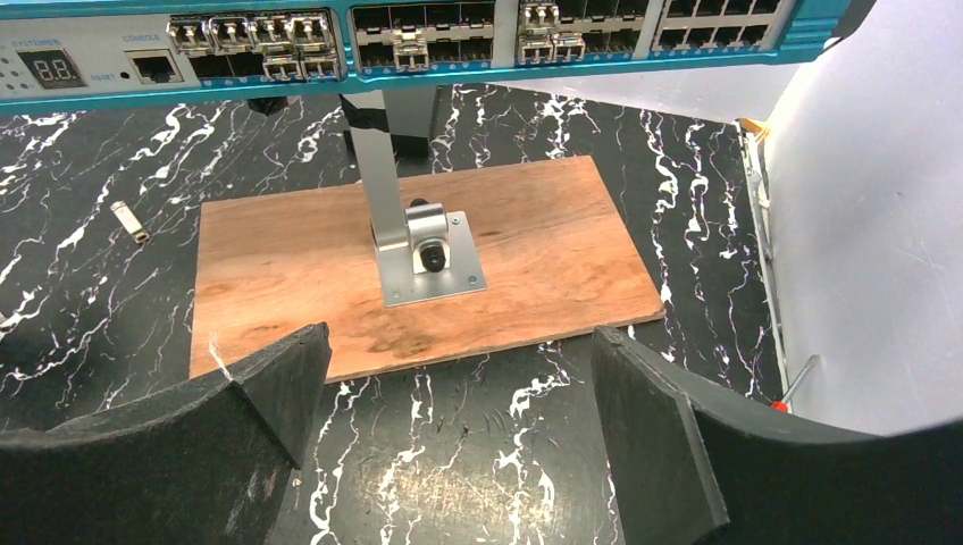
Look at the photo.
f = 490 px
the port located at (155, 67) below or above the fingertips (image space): above
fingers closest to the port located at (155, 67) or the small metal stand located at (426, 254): port
